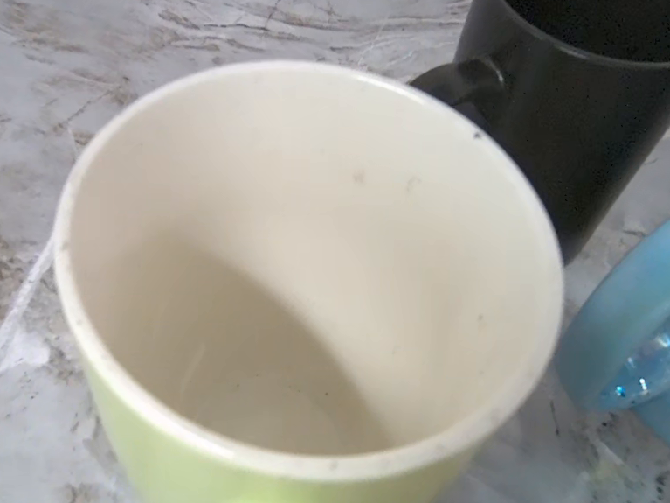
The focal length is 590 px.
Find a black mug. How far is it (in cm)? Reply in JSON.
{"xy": [599, 25], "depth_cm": 23.5}
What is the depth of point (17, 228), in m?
0.255
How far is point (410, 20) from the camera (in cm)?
35.6
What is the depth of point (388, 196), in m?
0.126
